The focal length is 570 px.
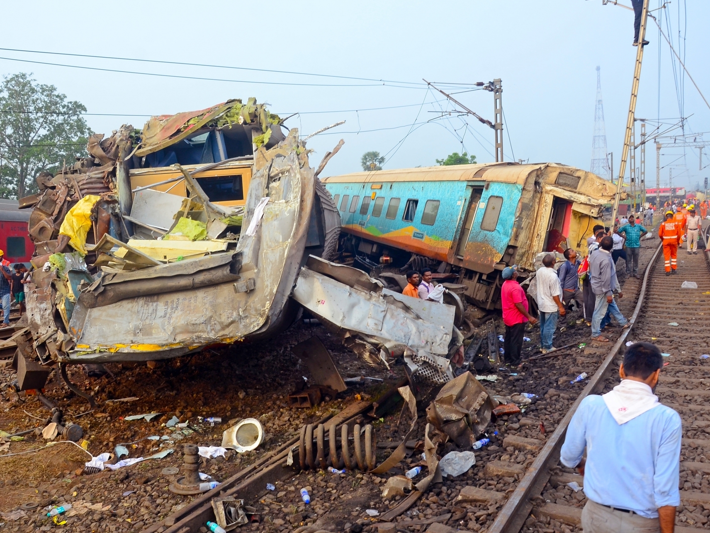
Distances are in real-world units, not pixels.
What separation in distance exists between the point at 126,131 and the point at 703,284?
12490 millimetres

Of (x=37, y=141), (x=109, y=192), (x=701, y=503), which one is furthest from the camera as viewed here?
(x=37, y=141)

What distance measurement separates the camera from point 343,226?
18.0 meters

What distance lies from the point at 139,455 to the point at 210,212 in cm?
338

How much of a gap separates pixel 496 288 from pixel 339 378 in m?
5.39

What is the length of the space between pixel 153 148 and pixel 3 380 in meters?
4.07

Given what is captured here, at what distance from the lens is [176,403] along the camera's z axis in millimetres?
6893

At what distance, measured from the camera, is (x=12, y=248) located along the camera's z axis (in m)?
17.5

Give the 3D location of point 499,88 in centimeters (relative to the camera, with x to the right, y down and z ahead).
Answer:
(569, -700, 2254)

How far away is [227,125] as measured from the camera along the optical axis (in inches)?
361

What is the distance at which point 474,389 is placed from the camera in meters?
5.43

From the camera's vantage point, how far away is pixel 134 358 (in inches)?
233

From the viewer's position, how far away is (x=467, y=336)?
763cm

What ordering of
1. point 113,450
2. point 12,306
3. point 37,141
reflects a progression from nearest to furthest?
point 113,450, point 12,306, point 37,141

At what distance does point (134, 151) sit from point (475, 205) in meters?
6.69

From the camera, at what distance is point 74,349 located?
5946mm

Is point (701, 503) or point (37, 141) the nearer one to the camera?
point (701, 503)

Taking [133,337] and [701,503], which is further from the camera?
[133,337]

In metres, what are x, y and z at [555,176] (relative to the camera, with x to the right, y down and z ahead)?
(3.82, -1.71, 10.90)

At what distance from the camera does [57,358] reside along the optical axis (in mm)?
6198

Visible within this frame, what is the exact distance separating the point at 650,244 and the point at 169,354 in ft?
80.5

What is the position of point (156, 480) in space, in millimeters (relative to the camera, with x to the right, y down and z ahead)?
(-1727, 1856, 4927)

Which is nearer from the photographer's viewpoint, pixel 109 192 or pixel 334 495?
pixel 334 495
